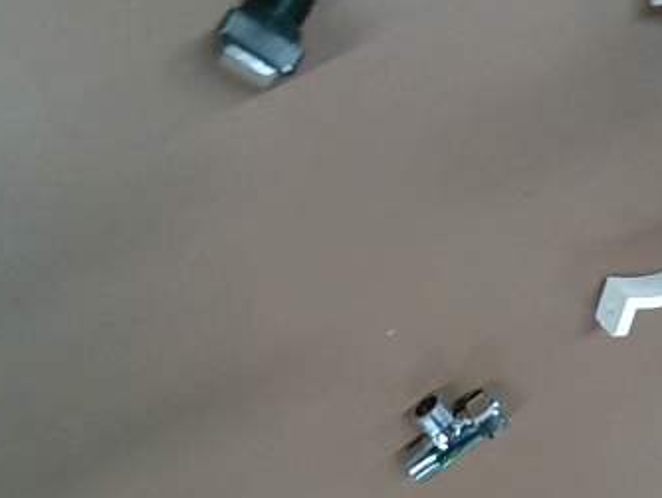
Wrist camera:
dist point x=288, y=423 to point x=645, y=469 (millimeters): 216
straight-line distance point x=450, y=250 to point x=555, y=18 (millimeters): 123
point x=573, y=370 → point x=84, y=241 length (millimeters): 258
